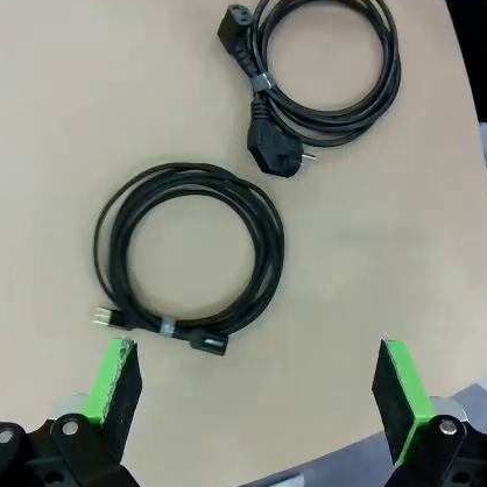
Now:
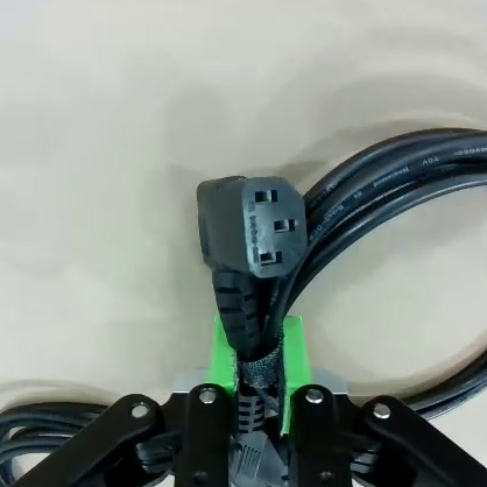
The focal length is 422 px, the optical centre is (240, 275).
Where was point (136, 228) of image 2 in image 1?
[205, 55]
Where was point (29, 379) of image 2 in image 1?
[150, 157]
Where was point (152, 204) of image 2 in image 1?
[210, 45]
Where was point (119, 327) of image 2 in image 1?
[201, 106]
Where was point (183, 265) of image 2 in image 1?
[226, 68]
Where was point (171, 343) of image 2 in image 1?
[227, 110]
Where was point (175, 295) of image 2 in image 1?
[225, 83]
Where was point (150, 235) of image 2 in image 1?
[211, 57]
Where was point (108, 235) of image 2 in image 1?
[194, 60]
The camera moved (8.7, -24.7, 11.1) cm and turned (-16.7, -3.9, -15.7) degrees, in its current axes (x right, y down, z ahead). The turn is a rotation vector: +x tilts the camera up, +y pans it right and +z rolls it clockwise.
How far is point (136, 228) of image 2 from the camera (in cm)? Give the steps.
Same point in image 1: (205, 55)
Lens distortion: too large to triangulate
Depth ≈ 13.8 cm
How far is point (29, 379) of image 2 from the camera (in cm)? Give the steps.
Same point in image 1: (150, 157)
Lens distortion: too large to triangulate
Depth ≈ 17.6 cm
